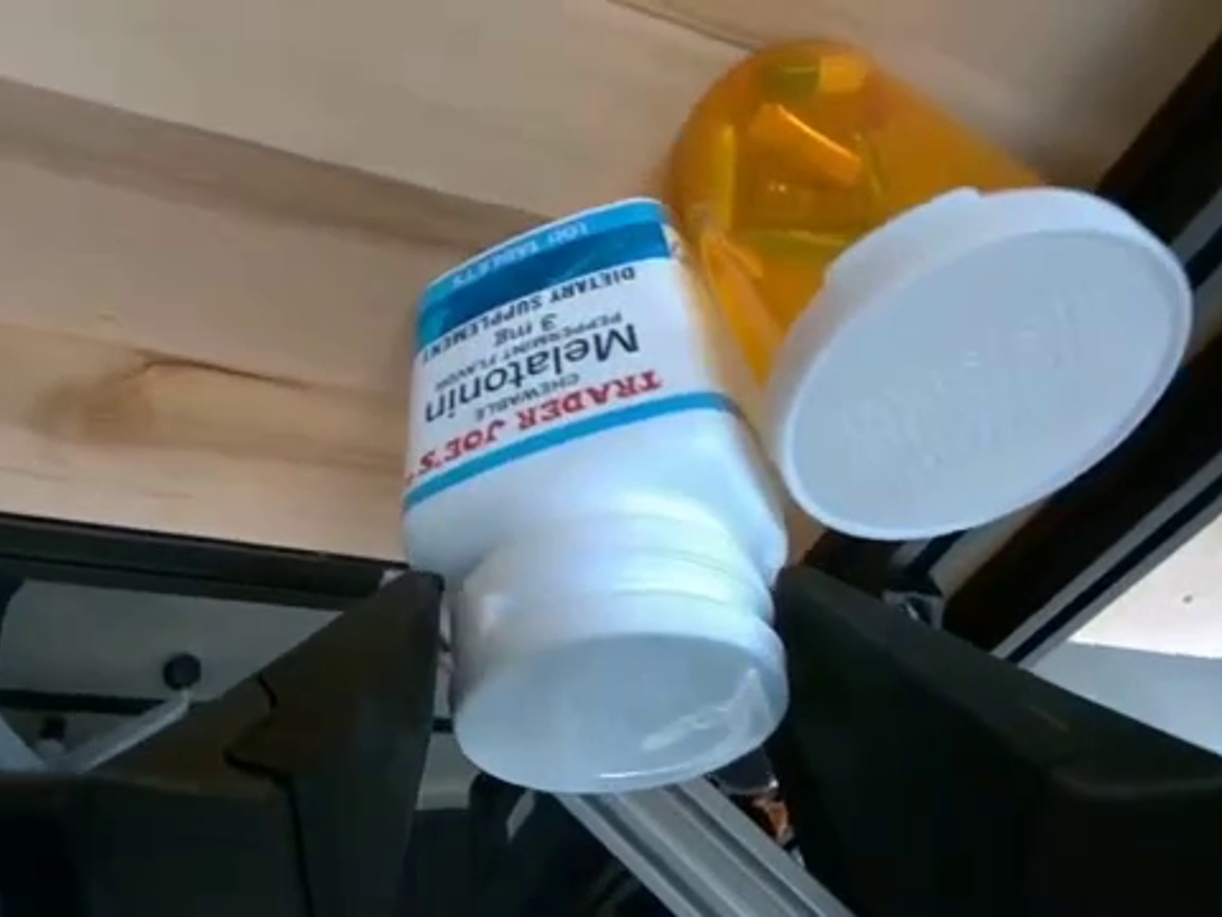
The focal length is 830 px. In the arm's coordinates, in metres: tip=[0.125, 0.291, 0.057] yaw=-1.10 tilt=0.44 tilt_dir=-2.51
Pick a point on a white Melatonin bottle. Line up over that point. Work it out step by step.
White Melatonin bottle: at (563, 485)
Going straight down, the gripper lands at: (622, 597)
Error right in the picture ~ -0.007 m
Error up in the picture ~ 0.018 m
Picture right, in the arm's axes = (cos(yaw), sin(yaw)) = (cos(-1.10), sin(-1.10)) = (0.454, -0.891)
Picture up, in the arm's axes = (-sin(yaw), cos(yaw)) = (0.891, 0.454)
Move = error right * picture right + error up * picture up = -0.007 * (0.454, -0.891) + 0.018 * (0.891, 0.454) = (0.013, 0.014) m
Goal = tip + move = (0.125, 0.291) + (0.013, 0.014) = (0.138, 0.305) m
Length of the move = sqrt(0.013**2 + 0.014**2) = 0.019 m
Lined up already (within 0.02 m)? 0.019 < 0.02, so yes
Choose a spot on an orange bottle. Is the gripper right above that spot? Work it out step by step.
Orange bottle: at (828, 177)
Going straight down, the gripper lands at: (622, 597)
Error right in the picture ~ 0.039 m
Error up in the picture ~ 0.030 m
Picture right, in the arm's axes = (cos(yaw), sin(yaw)) = (cos(-1.10), sin(-1.10)) = (0.454, -0.891)
Picture up, in the arm's axes = (-sin(yaw), cos(yaw)) = (0.891, 0.454)
Move = error right * picture right + error up * picture up = 0.039 * (0.454, -0.891) + 0.030 * (0.891, 0.454) = (0.044, -0.021) m
Goal = tip + move = (0.125, 0.291) + (0.044, -0.021) = (0.169, 0.270) m
Length of the move = sqrt(0.044**2 + (-0.021)**2) = 0.049 m
Lined up (within 0.02 m)? 0.049 >= 0.02, so no
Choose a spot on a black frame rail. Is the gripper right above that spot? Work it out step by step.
Black frame rail: at (14, 551)
Going straight down, the gripper lands at: (622, 597)
Error right in the picture ~ -0.119 m
Error up in the picture ~ -0.048 m (as if seen from straight overhead; perspective puts the point's pixel above the landing spot)
Picture right, in the arm's axes = (cos(yaw), sin(yaw)) = (cos(-1.10), sin(-1.10)) = (0.454, -0.891)
Picture up, in the arm's axes = (-sin(yaw), cos(yaw)) = (0.891, 0.454)
Move = error right * picture right + error up * picture up = -0.119 * (0.454, -0.891) + (-0.048) * (0.891, 0.454) = (-0.097, 0.084) m
Goal = tip + move = (0.125, 0.291) + (-0.097, 0.084) = (0.028, 0.375) m
Length of the move = sqrt((-0.097)**2 + 0.084**2) = 0.128 m
Lined up (within 0.02 m)? 0.128 >= 0.02, so no
